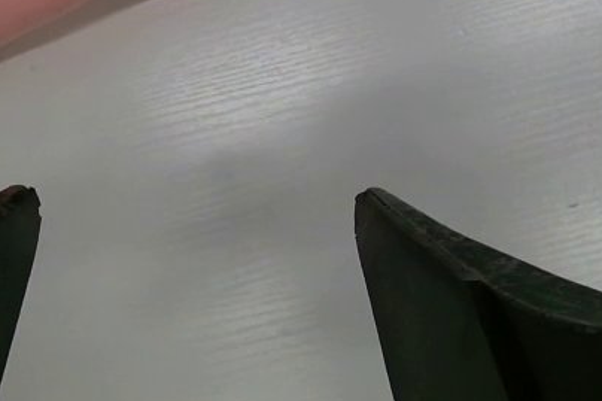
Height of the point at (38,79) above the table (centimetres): 0
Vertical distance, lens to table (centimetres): 25
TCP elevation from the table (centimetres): 10
